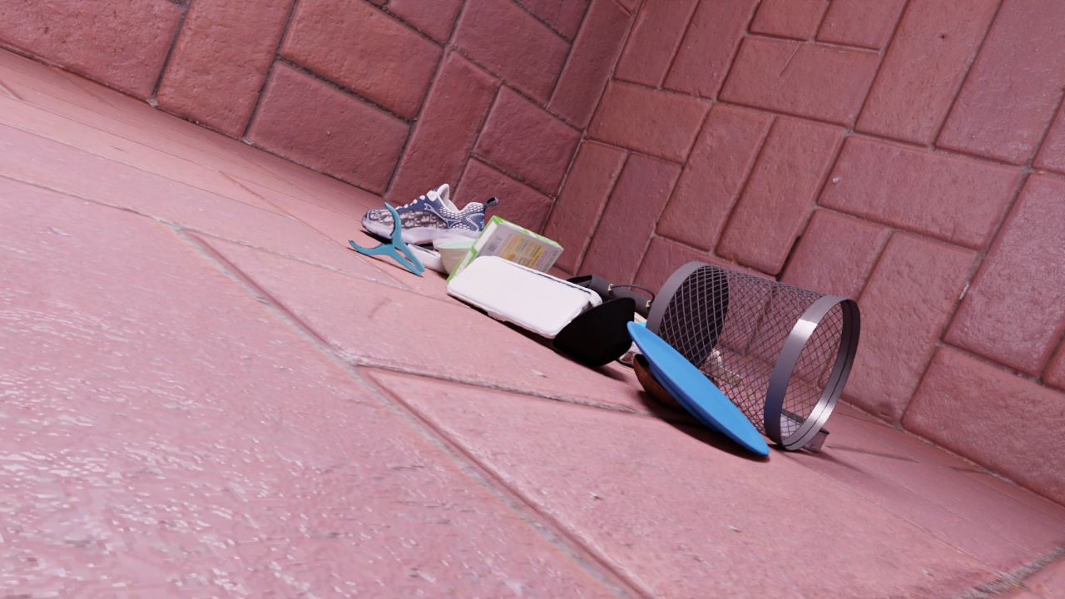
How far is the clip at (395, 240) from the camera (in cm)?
114.9
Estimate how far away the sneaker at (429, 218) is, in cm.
144.2
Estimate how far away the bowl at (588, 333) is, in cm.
100.8
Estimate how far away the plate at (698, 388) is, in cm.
92.1
